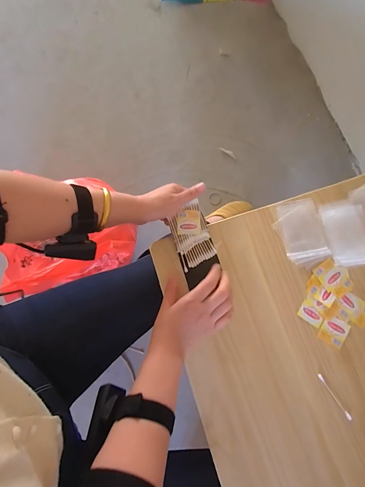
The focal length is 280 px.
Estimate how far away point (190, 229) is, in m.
0.459
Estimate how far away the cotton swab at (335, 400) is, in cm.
41.1
